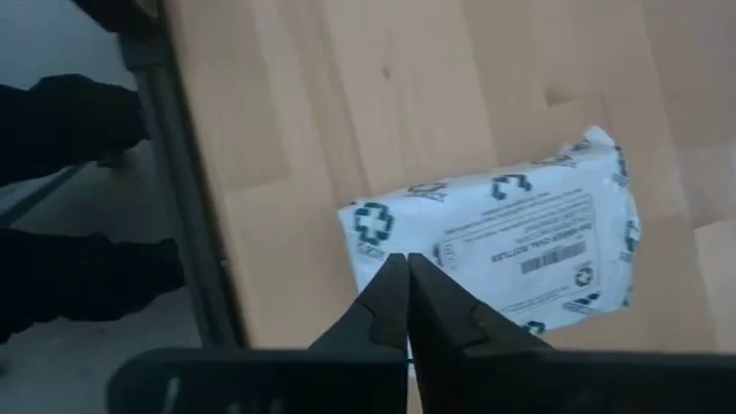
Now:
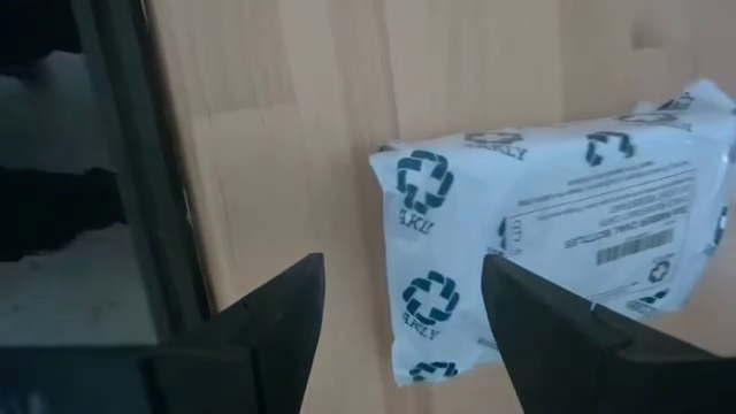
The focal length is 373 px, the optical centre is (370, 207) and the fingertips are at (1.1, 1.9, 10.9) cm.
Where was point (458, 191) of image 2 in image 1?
[399, 227]
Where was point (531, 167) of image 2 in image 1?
[451, 205]
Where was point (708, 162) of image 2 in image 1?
[598, 188]
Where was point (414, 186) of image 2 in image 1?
[366, 227]
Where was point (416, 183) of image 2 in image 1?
[367, 224]
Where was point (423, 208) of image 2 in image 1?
[374, 241]
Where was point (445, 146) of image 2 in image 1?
[390, 197]
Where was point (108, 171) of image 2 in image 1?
[170, 236]
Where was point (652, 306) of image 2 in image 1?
[589, 307]
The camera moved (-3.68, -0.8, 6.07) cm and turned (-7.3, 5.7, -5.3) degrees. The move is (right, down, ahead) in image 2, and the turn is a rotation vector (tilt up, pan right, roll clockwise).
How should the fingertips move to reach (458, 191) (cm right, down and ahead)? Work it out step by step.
Match in image 1: (399, 227)
Lens distortion: small
Corrected for the turn = (399, 227) rotated by (7.3, -5.7, 5.3) degrees = (362, 180)
Shift in x = 362 - 458 = -96 px
Pixels from centre = 362 - 370 = -8 px
Depth = (focal length × move right - pixels from centre × move ahead) / shift = (373 × (-3.68) - (-8) × 6.07) / (-96) = (-1372.64 - (-48.56)) / (-96) = -1324.08 / (-96) = 13.8 cm
Right of the camera = (x - centre x) × depth / focal length = (458 - 370) × 13.8 / 373 = 3.3 cm
Down from the camera = (y - centre y) × depth / focal length = (191 - 207) × 13.8 / 373 = -0.6 cm
Offset = (right, down, depth) - fingertips = (3.3, -0.6, 13.8) - (1.1, 1.9, 10.9) = (2.2, -2.5, 2.9) cm
Between the fingers? no
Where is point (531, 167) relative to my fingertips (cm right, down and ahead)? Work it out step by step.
Match in image 1: (451, 205)
Lens distortion: small
Corrected for the turn = (451, 205) rotated by (7.3, -5.7, 5.3) degrees = (415, 163)
Shift in x = 415 - 531 = -116 px
Pixels from centre = 415 - 370 = 45 px
Depth = (focal length × move right - pixels from centre × move ahead) / shift = (373 × (-3.68) - 45 × 6.07) / (-116) = (-1372.64 - 273.15) / (-116) = -1645.79 / (-116) = 14.2 cm
Right of the camera = (x - centre x) × depth / focal length = (531 - 370) × 14.2 / 373 = 6.1 cm
Down from the camera = (y - centre y) × depth / focal length = (167 - 207) × 14.2 / 373 = -1.5 cm
Offset = (right, down, depth) - fingertips = (6.1, -1.5, 14.2) - (1.1, 1.9, 10.9) = (5.0, -3.4, 3.3) cm
Between the fingers? no
